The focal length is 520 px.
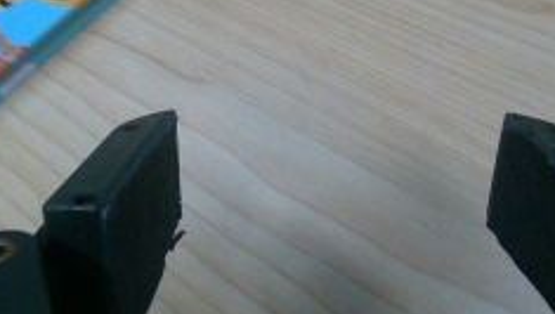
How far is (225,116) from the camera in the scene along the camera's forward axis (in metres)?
0.159

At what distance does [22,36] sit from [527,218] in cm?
15.1

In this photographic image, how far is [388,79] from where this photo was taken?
16.6 centimetres

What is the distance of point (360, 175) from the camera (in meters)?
0.150

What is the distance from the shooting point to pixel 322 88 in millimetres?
164

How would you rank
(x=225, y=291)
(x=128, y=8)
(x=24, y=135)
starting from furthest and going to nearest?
(x=128, y=8) → (x=24, y=135) → (x=225, y=291)

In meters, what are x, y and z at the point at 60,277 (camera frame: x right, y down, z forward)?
(-0.029, 0.016, 0.070)

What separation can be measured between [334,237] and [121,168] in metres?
0.078

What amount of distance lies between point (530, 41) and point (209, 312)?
0.138 metres

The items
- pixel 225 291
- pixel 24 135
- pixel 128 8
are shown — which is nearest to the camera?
pixel 225 291

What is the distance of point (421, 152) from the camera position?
0.503 feet

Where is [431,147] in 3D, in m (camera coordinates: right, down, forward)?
(0.046, -0.003, 0.154)

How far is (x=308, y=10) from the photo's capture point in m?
0.180

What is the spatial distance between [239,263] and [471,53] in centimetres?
10.4

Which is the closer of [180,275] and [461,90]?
[180,275]

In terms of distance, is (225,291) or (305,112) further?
(305,112)

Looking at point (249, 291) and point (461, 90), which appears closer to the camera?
point (249, 291)

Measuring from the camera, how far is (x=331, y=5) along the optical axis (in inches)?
7.15

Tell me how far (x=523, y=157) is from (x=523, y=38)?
10.5 cm

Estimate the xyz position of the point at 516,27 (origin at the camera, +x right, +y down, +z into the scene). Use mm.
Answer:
(84, -46, 177)

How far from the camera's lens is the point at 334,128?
6.19 inches

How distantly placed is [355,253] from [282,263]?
20mm

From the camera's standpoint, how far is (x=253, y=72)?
0.549 ft
